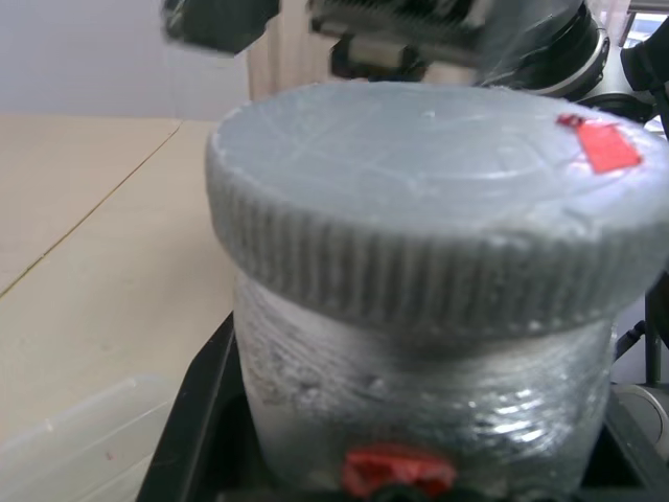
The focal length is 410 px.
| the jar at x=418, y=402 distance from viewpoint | 6.0 cm |
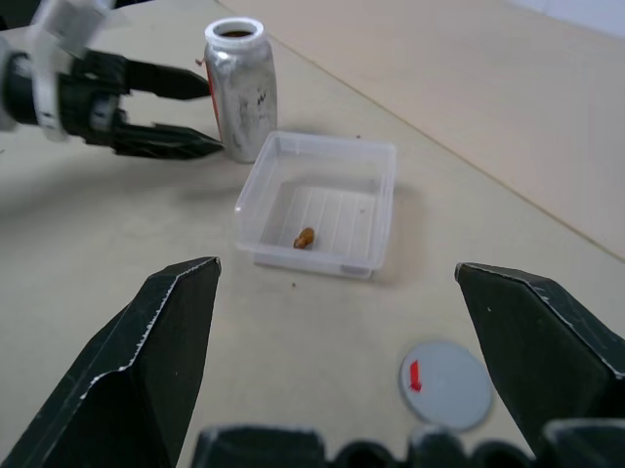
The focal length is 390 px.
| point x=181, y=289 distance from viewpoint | 7.6 cm |
